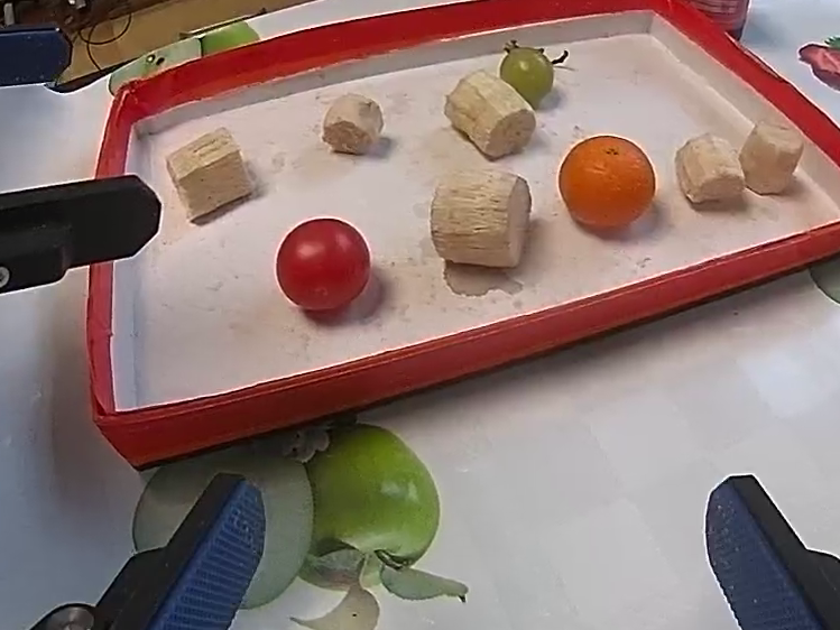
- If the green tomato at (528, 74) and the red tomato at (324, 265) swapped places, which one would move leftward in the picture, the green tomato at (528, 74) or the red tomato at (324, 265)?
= the green tomato
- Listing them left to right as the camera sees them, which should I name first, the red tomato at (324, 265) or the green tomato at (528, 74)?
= the red tomato
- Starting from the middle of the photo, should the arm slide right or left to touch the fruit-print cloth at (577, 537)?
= right
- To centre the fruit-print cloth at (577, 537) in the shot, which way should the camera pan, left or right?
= right
